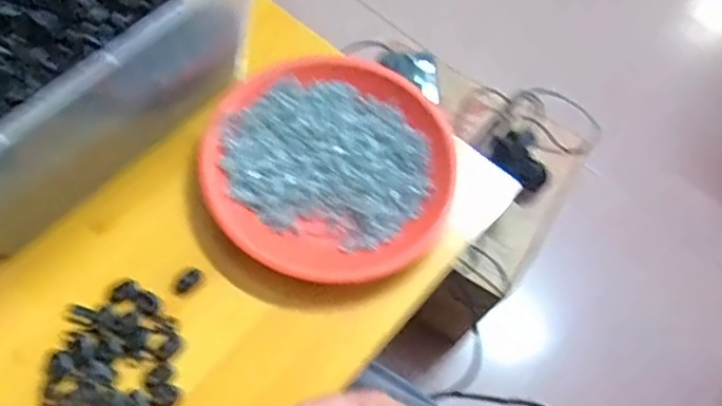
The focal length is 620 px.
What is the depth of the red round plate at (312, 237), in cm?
49.0
